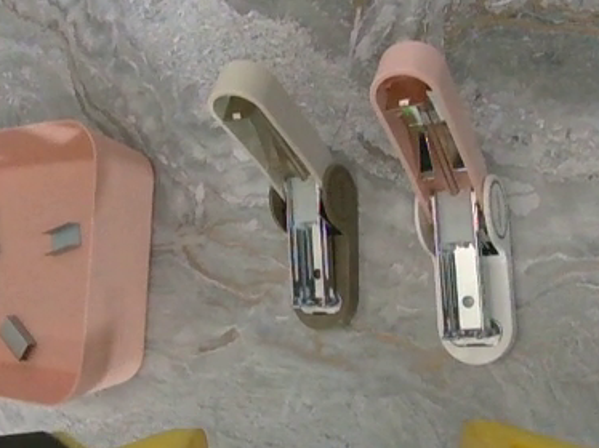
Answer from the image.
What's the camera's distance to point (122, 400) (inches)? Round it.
~13 in
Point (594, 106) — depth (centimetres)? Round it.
~21 cm
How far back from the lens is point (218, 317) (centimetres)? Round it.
~29 cm
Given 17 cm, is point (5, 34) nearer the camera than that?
No
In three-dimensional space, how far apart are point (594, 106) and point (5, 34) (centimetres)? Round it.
~36 cm
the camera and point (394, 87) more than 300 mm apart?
No
